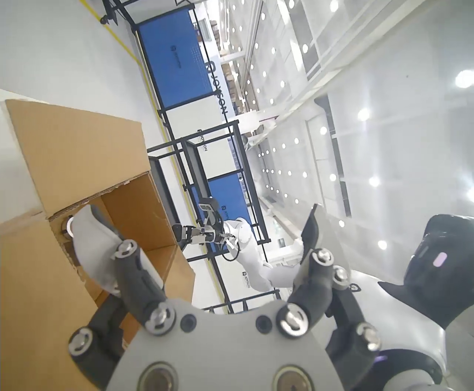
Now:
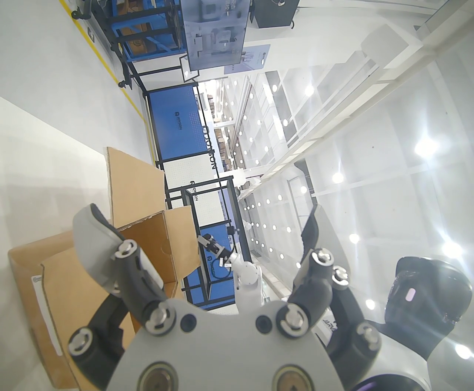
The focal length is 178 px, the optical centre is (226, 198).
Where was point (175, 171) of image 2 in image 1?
[180, 119]
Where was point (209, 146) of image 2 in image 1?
[216, 86]
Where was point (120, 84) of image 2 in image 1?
[102, 20]
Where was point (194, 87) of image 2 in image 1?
[191, 11]
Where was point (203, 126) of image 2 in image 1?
[206, 62]
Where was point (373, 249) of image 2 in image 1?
[393, 193]
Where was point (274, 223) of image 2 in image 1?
[290, 168]
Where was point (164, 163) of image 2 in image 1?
[167, 112]
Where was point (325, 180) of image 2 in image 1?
[348, 118]
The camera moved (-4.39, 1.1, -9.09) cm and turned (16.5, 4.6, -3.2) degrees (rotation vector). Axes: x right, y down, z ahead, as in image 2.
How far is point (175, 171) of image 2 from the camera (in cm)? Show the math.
In image 1: (180, 119)
Lens distortion: small
Without the rotation = (180, 119) rotated by (-16.5, -4.6, 3.2) degrees = (172, 171)
Disparity in x = 172 - 175 = -3 px, too small to triangulate
Depth ≈ 333.2 cm
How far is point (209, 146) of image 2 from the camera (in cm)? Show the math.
In image 1: (216, 86)
Lens distortion: small
Without the rotation = (216, 86) rotated by (-16.5, -4.6, 3.2) degrees = (208, 147)
Disparity in x = 208 - 209 = -1 px, too small to triangulate
Depth ≈ 341.8 cm
